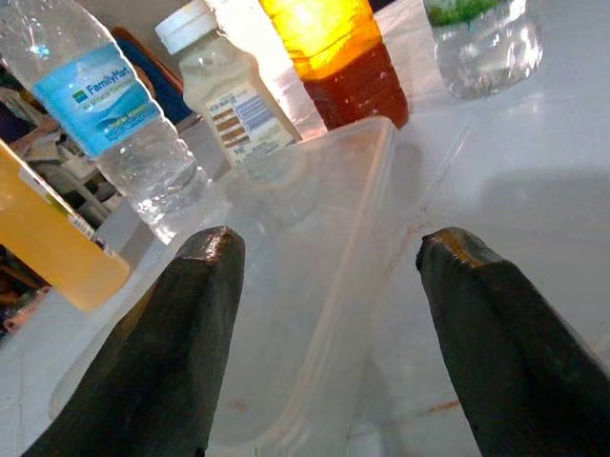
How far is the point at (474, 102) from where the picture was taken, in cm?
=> That's 24.1 centimeters.
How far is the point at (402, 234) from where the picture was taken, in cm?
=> That's 18.5 centimeters.
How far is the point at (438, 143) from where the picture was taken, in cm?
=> That's 22.8 centimeters.
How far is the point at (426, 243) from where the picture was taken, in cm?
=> That's 9.8 centimeters.
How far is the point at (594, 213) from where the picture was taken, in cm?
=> That's 13.7 centimeters.
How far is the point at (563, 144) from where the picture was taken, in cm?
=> That's 17.2 centimeters.
